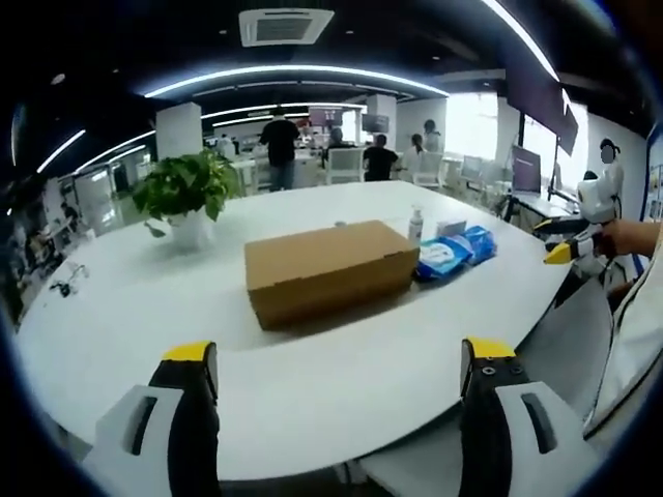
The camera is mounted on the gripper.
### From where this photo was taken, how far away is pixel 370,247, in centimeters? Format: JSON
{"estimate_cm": 38.0}

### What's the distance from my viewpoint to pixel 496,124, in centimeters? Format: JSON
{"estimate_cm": 344.0}

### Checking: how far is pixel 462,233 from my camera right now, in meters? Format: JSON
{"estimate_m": 0.524}

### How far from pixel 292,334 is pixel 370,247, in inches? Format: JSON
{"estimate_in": 7.7}

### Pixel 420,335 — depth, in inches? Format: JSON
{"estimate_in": 12.2}

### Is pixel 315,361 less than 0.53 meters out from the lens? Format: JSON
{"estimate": true}

